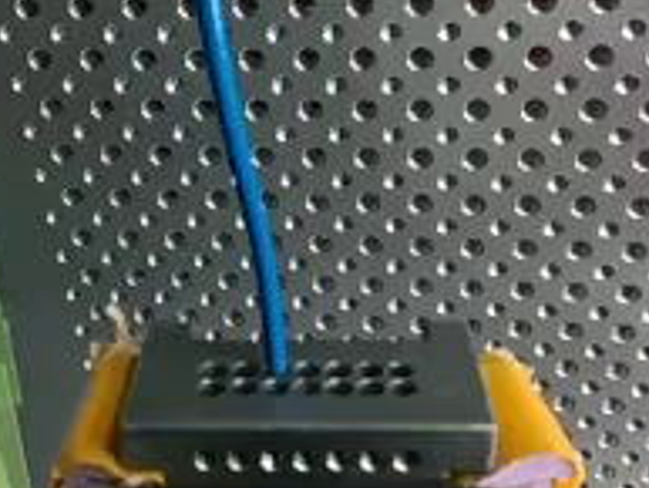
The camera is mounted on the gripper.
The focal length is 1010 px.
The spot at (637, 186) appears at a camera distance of 0.373m.
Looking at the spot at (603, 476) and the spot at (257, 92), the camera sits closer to the spot at (257, 92).
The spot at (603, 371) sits 0.425m from the camera.
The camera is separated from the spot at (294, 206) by 0.396m.
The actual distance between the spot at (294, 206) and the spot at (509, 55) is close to 0.102m.
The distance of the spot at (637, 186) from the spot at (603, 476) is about 0.154m.
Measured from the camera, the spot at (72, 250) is 0.422m away.
